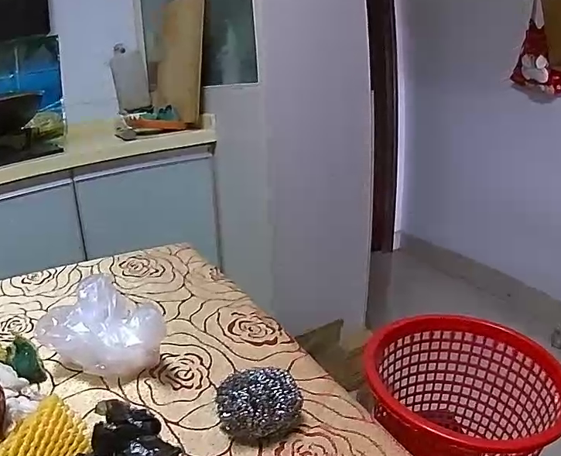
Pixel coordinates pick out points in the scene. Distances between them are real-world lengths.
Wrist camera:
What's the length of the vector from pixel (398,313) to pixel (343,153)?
Approximately 987 millimeters.
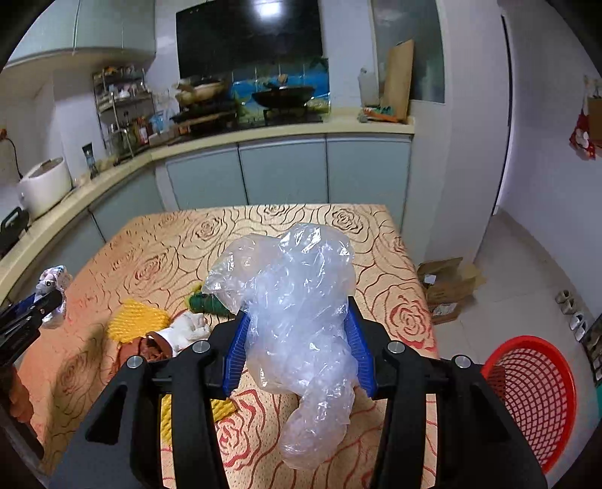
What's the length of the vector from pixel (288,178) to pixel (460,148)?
Approximately 707 millimeters.
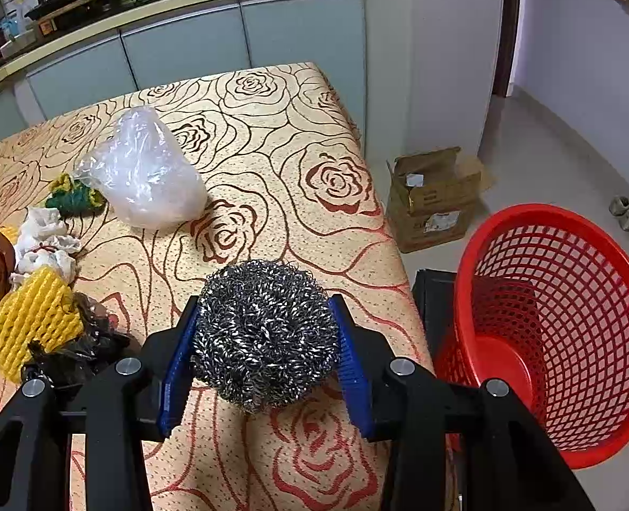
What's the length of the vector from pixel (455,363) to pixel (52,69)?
Approximately 1185 millimeters.
